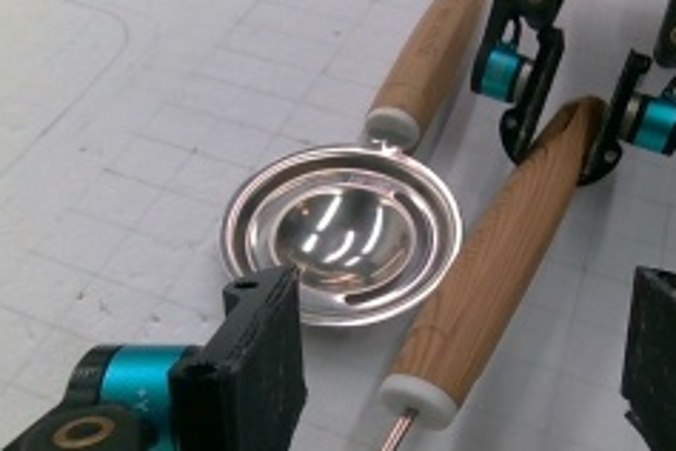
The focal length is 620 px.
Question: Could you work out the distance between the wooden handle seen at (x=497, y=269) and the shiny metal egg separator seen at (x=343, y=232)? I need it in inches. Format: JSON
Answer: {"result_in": 2.3}

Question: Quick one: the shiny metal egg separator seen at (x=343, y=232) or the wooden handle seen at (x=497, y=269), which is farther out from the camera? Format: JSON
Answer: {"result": "shiny metal egg separator"}

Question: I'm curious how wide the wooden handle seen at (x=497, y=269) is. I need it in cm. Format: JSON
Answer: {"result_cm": 1.8}

